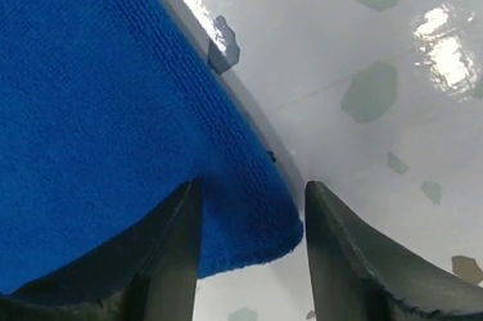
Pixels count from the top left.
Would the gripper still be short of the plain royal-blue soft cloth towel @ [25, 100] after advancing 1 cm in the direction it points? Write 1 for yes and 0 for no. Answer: 1
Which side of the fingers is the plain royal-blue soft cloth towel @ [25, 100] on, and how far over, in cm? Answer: Left by 6.7 cm
